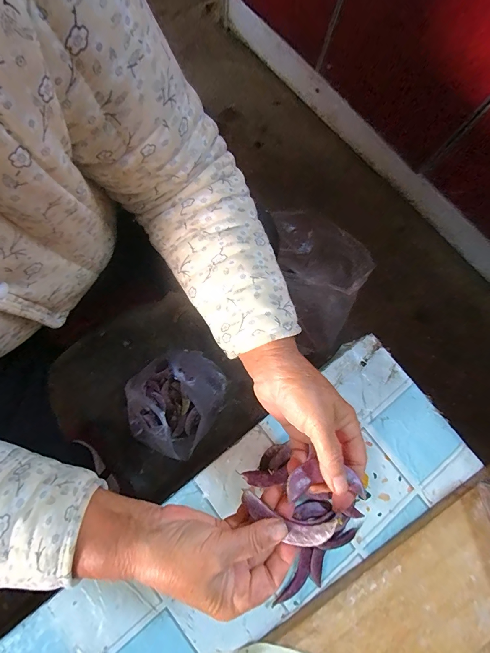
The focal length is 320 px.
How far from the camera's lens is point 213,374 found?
2.579 ft

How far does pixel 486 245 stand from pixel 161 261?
0.837 m

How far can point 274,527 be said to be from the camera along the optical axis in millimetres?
276

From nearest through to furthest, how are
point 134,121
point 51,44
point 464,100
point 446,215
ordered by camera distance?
point 51,44
point 134,121
point 464,100
point 446,215

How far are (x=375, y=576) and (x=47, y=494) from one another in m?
0.345

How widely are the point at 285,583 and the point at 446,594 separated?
17.5cm

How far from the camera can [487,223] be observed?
2.622 ft

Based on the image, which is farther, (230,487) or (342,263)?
(342,263)

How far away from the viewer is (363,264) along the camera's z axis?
63.9 cm

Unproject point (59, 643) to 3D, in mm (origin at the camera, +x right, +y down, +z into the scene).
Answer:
(-197, 337, 344)

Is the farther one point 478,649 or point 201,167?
point 478,649

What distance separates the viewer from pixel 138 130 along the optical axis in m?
0.228

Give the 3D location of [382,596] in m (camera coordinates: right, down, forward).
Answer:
(0.149, 0.293, 0.351)

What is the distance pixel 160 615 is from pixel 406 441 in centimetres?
34.3

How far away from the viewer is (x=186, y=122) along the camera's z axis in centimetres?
26.3

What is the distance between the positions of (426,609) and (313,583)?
120 millimetres

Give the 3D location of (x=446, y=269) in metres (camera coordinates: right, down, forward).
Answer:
(0.594, -0.167, 0.951)

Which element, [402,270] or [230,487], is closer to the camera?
[230,487]

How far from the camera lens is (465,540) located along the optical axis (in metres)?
0.365

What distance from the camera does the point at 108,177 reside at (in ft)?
0.867

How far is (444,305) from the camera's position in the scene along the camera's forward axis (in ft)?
3.173

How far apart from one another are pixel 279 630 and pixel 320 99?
115.1cm

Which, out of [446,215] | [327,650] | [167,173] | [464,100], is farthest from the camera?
[446,215]
